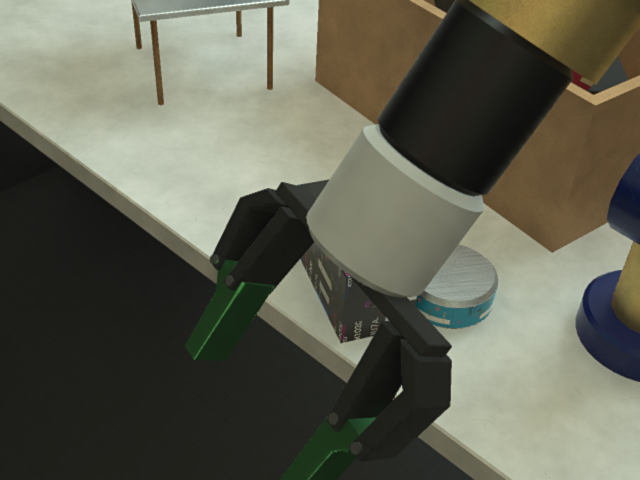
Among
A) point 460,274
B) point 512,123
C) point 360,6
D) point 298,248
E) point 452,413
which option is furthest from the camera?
point 360,6

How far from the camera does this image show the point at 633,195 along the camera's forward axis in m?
0.646

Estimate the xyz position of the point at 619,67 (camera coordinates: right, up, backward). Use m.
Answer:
(0.332, 0.191, -0.933)

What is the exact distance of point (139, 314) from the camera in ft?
6.232

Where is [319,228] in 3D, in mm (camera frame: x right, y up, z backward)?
(0, 4, -319)

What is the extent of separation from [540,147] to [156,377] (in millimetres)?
1174

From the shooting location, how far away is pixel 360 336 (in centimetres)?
73.4

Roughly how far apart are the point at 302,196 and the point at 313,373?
4.790 feet

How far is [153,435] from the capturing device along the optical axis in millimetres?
1652

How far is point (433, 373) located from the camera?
30.8cm

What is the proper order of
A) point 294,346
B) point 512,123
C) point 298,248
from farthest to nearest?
point 294,346 > point 298,248 > point 512,123

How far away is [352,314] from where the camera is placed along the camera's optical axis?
0.712 metres

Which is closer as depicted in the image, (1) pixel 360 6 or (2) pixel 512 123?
(2) pixel 512 123

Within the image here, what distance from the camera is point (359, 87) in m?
1.002

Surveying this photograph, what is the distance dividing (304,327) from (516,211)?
0.866 feet

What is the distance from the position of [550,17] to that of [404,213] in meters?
0.082

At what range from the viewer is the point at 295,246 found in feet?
1.207

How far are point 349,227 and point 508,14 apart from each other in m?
0.093

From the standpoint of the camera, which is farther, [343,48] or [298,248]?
[343,48]

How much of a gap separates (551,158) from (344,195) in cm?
52.6

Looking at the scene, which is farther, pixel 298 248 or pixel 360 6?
pixel 360 6

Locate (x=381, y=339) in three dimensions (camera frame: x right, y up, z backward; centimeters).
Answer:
(2.3, -3.7, -31.1)

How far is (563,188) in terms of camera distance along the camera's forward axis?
0.793m
